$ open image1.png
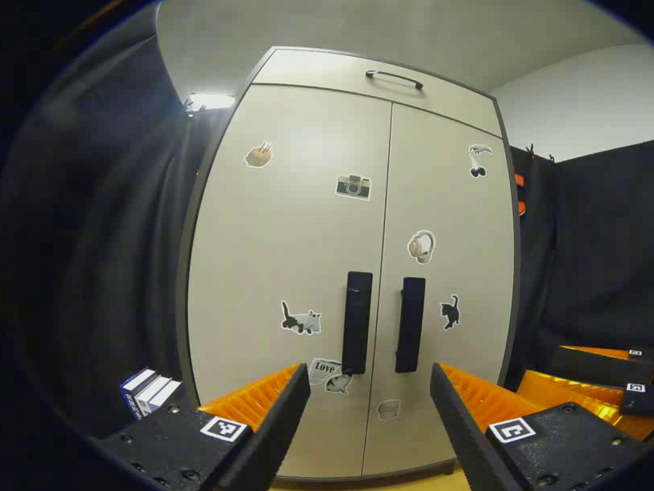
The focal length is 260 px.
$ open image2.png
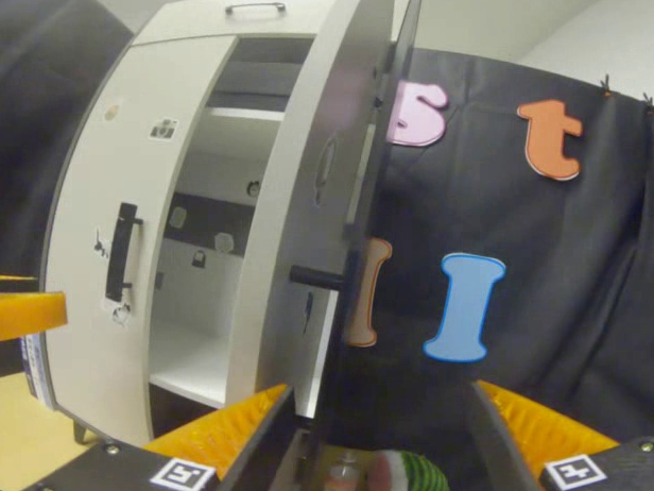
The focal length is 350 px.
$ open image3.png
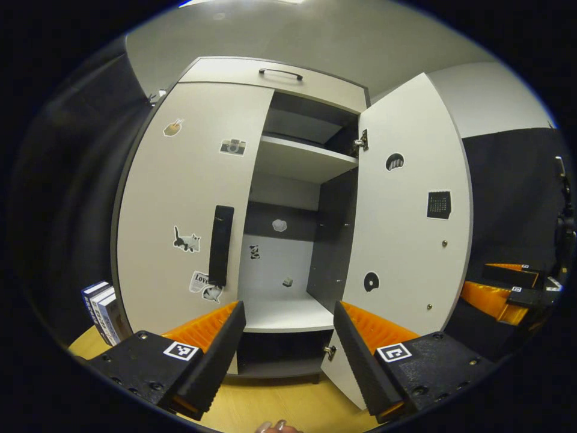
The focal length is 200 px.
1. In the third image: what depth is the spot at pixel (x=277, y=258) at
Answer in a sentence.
As far as I can tell, the spot at pixel (x=277, y=258) is 0.665 metres from the camera.
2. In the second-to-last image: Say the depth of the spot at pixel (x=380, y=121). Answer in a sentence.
The distance between the lens and the spot at pixel (x=380, y=121) is 0.386 metres.
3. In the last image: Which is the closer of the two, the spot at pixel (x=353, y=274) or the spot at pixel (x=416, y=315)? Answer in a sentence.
Of the spot at pixel (x=353, y=274) and the spot at pixel (x=416, y=315), the camera is closer to the spot at pixel (x=416, y=315).
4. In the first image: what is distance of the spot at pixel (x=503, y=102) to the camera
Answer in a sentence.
Looking through the camera, the spot at pixel (x=503, y=102) is about 1.379 metres away.
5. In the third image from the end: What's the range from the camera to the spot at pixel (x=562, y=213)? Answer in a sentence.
As far as I can tell, the spot at pixel (x=562, y=213) is 0.856 metres from the camera.
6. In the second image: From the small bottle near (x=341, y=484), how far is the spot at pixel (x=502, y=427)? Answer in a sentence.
The real-world distance between the small bottle near (x=341, y=484) and the spot at pixel (x=502, y=427) is approximately 0.777 metres.
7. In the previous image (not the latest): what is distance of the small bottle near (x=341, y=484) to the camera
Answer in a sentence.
Along the camera's viewing axis, the small bottle near (x=341, y=484) is 0.625 metres out.
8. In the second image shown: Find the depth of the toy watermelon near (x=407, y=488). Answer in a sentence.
The z-distance from the camera to the toy watermelon near (x=407, y=488) is 0.576 metres.
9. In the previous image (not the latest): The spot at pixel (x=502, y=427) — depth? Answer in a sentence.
The distance between the lens and the spot at pixel (x=502, y=427) is 0.094 metres.
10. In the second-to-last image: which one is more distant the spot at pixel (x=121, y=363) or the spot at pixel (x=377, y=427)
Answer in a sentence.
Of the spot at pixel (x=121, y=363) and the spot at pixel (x=377, y=427), the one with the larger depth is the spot at pixel (x=377, y=427).
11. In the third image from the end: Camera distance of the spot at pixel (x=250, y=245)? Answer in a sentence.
The z-distance from the camera to the spot at pixel (x=250, y=245) is 0.313 metres.
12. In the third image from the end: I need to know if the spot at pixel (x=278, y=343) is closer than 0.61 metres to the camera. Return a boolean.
True
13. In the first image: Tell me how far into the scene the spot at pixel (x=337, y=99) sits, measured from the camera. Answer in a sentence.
As far as I can tell, the spot at pixel (x=337, y=99) is 0.362 metres from the camera.
